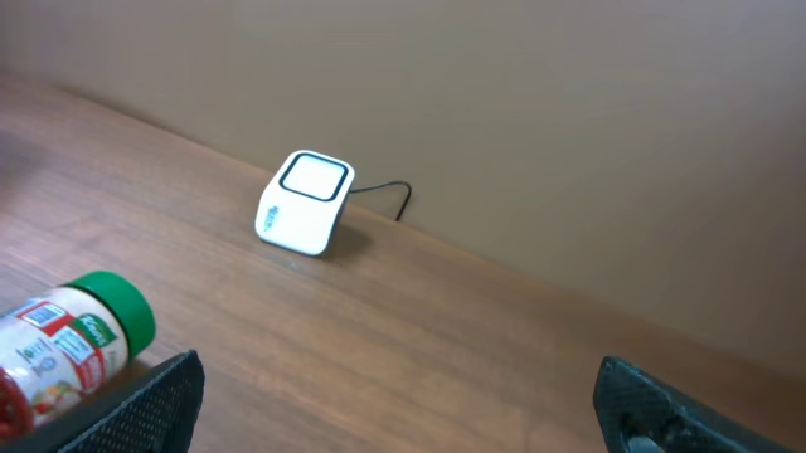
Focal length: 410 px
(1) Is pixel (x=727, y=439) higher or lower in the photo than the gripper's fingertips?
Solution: In the photo, pixel (x=727, y=439) appears lower than the gripper's fingertips.
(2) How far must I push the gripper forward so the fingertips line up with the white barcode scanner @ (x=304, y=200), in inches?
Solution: Close to 14.7 in.
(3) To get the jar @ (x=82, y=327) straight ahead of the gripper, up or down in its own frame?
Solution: In gripper coordinates, the vertical direction toward the jar @ (x=82, y=327) is down.
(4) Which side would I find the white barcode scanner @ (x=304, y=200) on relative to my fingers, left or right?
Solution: The white barcode scanner @ (x=304, y=200)? left.
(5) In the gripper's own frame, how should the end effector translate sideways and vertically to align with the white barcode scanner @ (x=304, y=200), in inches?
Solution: Move 4.5 in to the left and 4.0 in down.
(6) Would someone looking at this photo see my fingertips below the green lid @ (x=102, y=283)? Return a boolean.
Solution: True.
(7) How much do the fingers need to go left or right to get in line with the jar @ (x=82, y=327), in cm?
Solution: Estimate: 18.6 cm to the left.
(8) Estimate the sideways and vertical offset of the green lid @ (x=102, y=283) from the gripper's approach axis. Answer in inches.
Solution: To center the green lid @ (x=102, y=283) on the tool axis, the gripper moves 7.6 in to the left and 2.9 in down.
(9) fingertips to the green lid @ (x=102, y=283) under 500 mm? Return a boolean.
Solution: true
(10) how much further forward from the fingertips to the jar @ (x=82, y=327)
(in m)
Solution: About 0.117 m, forward only.
